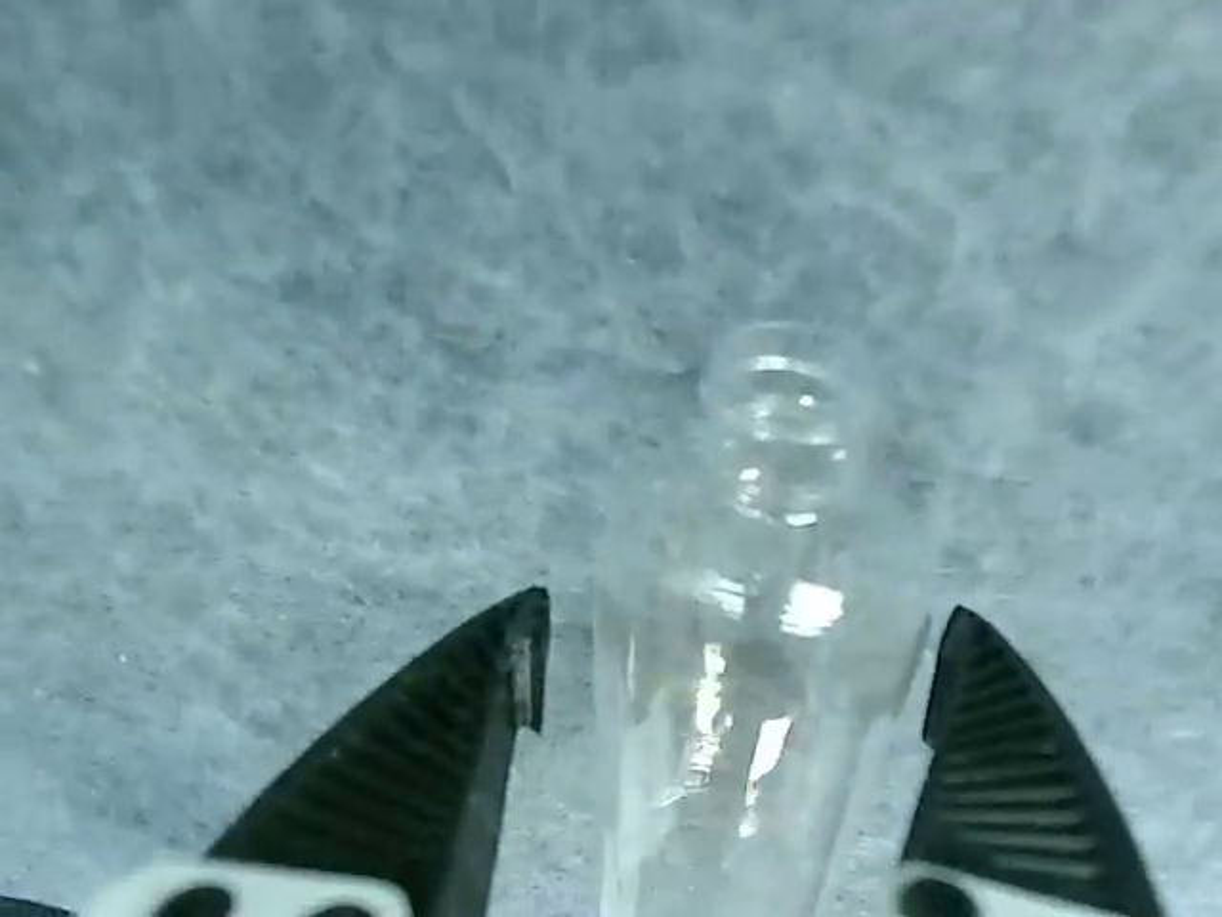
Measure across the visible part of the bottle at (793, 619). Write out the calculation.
Physical size ≈ 5.0 cm
Endpoints: (596, 619), (921, 619)
Apparent size = 921 - 596 = 325 px
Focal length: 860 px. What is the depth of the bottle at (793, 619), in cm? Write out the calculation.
Distance from the camera = focal length * physical size / apparent size = 860 * 5.0 / 325 = 13.2 cm
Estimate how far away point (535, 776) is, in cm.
17.5
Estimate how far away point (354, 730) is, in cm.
9.4
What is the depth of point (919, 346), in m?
0.109
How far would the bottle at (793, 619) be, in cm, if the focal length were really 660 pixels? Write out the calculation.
Distance from the camera = focal length * physical size / apparent size = 660 * 5.0 / 325 = 10.2 cm
